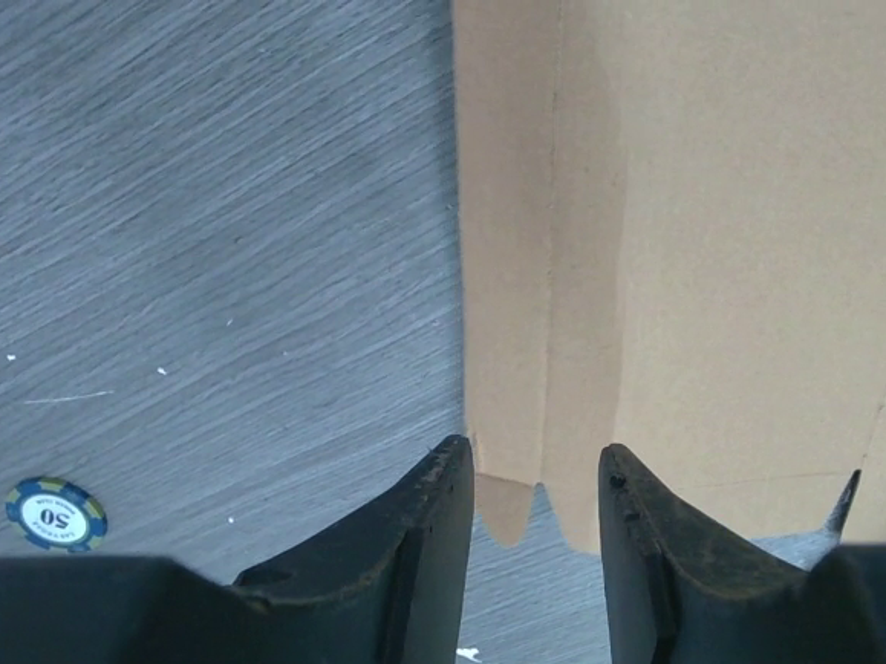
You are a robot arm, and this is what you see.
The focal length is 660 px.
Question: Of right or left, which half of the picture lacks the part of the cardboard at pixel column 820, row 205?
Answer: Left

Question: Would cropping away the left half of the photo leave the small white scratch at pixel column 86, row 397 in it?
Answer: No

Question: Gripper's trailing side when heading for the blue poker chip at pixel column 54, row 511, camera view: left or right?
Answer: Right

